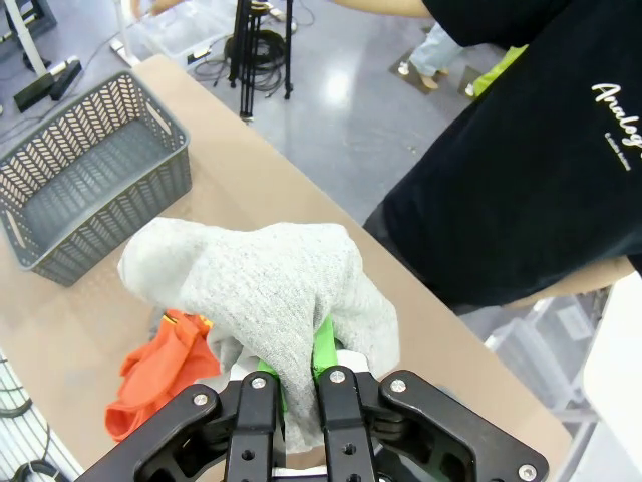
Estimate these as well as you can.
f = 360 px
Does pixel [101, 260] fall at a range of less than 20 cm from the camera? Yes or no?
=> no
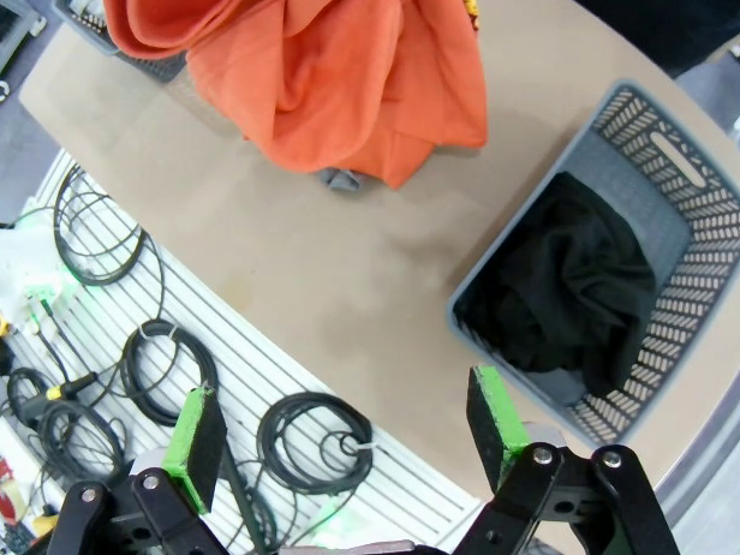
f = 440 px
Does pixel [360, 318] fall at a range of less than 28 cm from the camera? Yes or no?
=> no
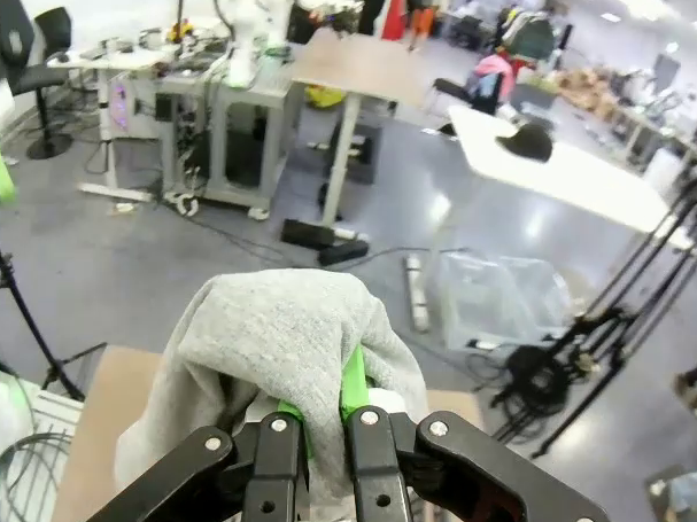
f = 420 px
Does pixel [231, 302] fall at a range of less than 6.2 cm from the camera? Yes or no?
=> no
